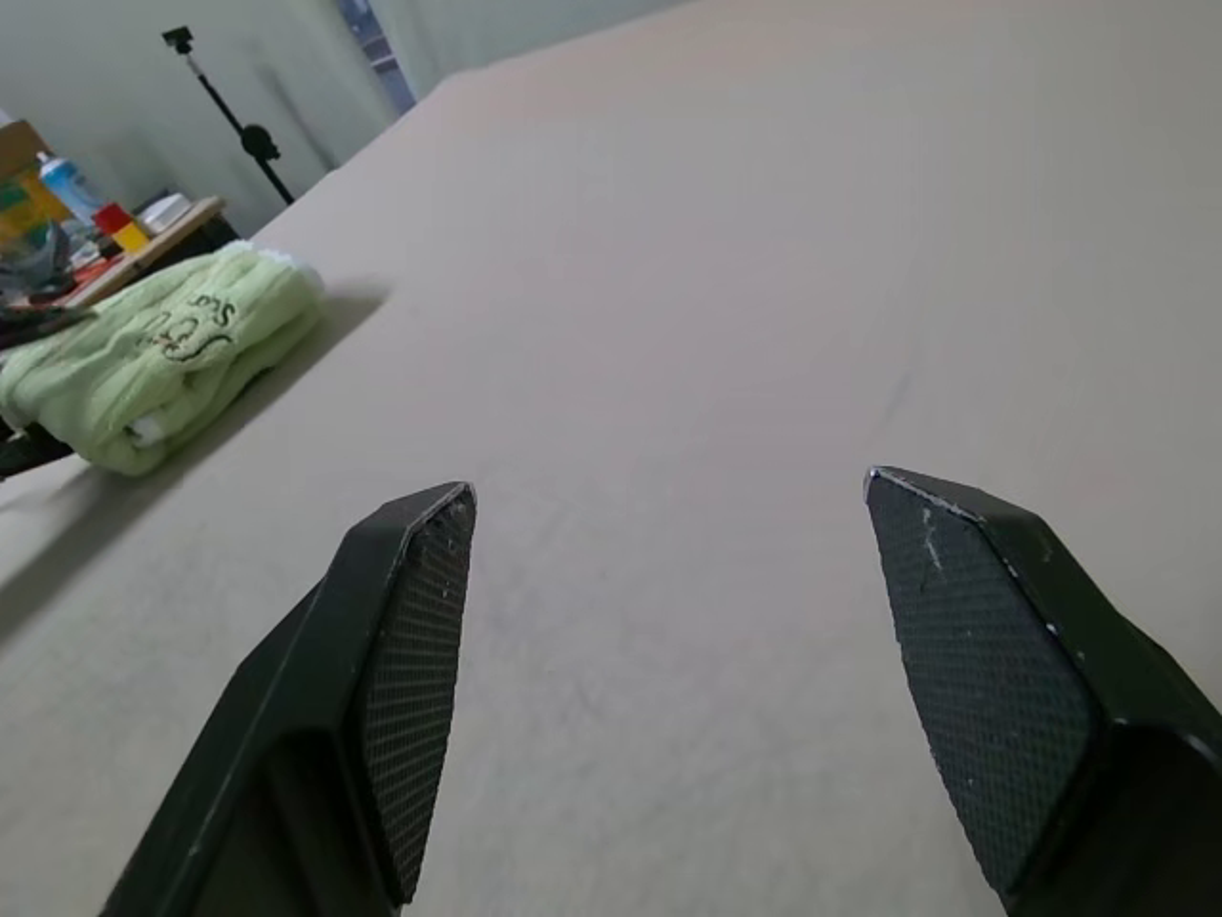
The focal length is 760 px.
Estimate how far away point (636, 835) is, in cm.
14.9
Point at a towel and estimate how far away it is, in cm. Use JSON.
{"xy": [163, 354], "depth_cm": 38.4}
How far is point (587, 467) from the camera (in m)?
0.241
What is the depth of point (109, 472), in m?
0.425
